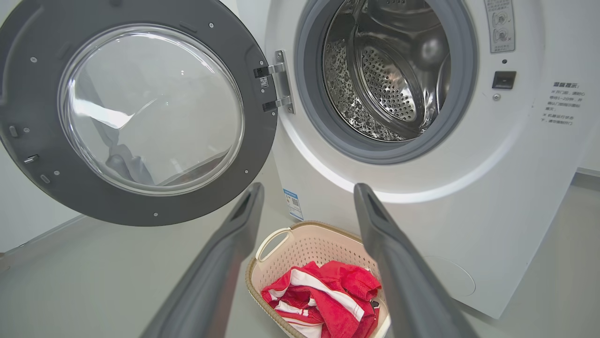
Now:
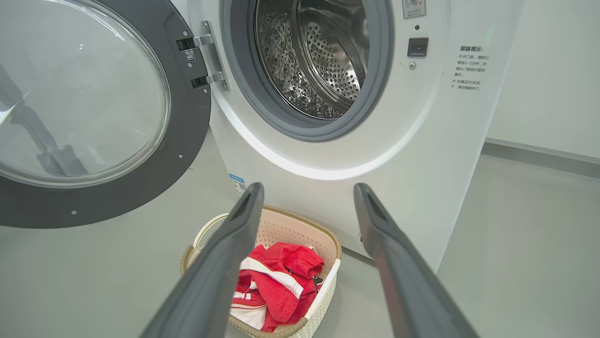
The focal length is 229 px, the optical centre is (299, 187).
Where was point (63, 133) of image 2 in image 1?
[155, 151]
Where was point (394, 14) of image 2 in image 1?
[480, 48]
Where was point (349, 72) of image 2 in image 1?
[405, 93]
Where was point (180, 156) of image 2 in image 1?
[246, 171]
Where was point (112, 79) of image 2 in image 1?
[198, 104]
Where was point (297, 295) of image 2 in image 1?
[358, 318]
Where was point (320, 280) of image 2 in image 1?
[377, 303]
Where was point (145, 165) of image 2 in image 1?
[217, 181]
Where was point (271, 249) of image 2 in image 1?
[326, 267]
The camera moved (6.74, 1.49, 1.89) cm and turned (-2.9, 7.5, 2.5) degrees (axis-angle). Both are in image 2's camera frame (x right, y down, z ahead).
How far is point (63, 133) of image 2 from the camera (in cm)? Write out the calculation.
Match in image 1: (155, 151)
Lens distortion: too large to triangulate
Estimated depth ≈ 36.0 cm
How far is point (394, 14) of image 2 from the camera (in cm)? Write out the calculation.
Match in image 1: (480, 48)
Lens distortion: too large to triangulate
Estimated depth ≈ 28.0 cm
